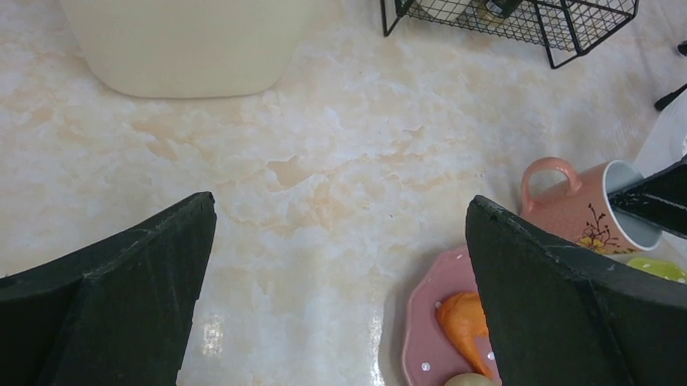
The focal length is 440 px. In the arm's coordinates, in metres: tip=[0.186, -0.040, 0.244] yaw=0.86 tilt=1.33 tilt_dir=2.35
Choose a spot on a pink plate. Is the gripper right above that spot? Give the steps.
Pink plate: pixel (434, 363)
Spot straight below the gripper: (249, 293)
Gap right in the image ≈ 0.159 m
Gap up in the image ≈ -0.052 m
Image right, in the arm's axes = (cos(yaw), sin(yaw)) = (cos(0.86), sin(0.86)) = (0.652, 0.758)
Image up, in the arm's axes = (-sin(yaw), cos(yaw)) = (-0.758, 0.652)
Move = gap right · image right + gap up · image up = 0.159 · (0.652, 0.758) + (-0.052) · (-0.758, 0.652) = (0.143, 0.087) m
Target = tip + move = (0.186, -0.040) + (0.143, 0.087) = (0.329, 0.047) m
Distance to move = √(0.143² + 0.087²) = 0.167 m
Lined up (within 0.02 m)? 0.167 ≥ 0.02, so no
